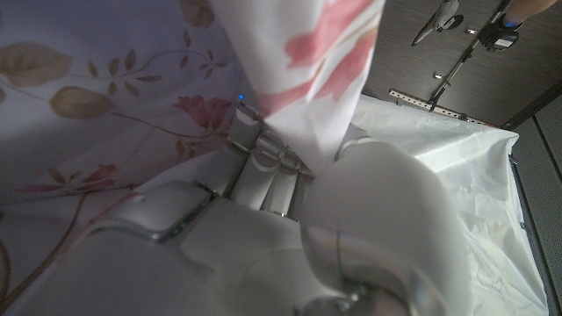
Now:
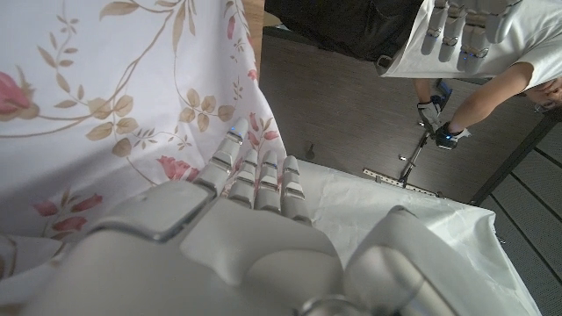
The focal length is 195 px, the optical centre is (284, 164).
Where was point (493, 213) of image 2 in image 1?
[516, 136]
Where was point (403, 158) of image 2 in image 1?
[438, 76]
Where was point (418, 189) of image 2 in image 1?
[448, 111]
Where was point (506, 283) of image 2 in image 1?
[498, 196]
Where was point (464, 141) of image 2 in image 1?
[520, 52]
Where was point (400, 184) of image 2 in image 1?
[428, 106]
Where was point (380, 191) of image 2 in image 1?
[398, 114]
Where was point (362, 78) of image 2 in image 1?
out of view
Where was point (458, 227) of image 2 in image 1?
[471, 148]
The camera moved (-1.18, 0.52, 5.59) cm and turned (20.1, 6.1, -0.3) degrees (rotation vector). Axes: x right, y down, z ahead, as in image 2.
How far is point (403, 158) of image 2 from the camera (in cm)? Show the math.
In image 1: (438, 76)
Lens distortion: small, but non-square pixels can throw off triangulation
Estimated depth ≈ 166.2 cm
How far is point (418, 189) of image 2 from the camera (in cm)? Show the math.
In image 1: (448, 111)
Lens distortion: small
Corrected for the turn = (448, 111) rotated by (-20.1, -6.1, 0.3) degrees = (411, 183)
Shift in x = 411 - 418 = -7 px, too small to triangulate
Estimated depth ≈ 173.2 cm
